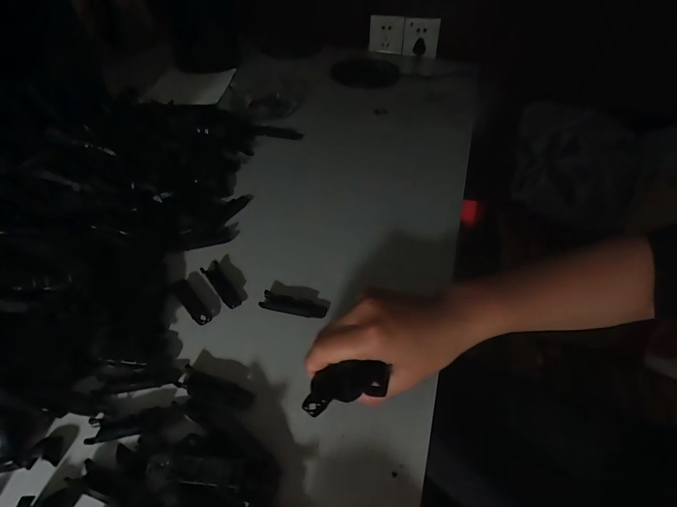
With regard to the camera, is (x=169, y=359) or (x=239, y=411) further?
(x=169, y=359)

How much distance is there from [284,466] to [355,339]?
0.107 m

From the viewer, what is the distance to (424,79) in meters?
0.848

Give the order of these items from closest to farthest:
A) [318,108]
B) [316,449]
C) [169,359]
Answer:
1. [316,449]
2. [169,359]
3. [318,108]

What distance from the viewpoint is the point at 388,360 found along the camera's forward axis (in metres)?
0.261

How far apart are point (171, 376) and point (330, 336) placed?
5.83 inches

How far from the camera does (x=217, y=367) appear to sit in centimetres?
33.0

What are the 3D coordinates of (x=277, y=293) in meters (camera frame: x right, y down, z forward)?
(-0.061, 0.040, 0.382)

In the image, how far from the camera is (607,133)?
2.595 ft

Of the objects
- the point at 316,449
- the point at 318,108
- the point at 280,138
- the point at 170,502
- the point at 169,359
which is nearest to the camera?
the point at 170,502

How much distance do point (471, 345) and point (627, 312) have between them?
0.464 feet

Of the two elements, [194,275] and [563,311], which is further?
[194,275]

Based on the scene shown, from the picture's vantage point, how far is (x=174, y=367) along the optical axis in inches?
12.77

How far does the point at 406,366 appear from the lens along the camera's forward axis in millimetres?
267

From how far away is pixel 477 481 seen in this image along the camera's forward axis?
0.400 meters

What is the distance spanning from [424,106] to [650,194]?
1.580ft

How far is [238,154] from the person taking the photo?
588 millimetres

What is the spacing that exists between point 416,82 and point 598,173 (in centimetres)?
42.2

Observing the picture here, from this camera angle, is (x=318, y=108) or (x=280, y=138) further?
(x=318, y=108)

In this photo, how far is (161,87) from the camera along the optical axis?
0.761 meters

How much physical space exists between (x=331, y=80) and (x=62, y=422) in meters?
0.779

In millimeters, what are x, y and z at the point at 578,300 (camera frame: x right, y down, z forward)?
(189, 37, 300)

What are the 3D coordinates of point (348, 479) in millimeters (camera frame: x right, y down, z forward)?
(7, 160, 270)
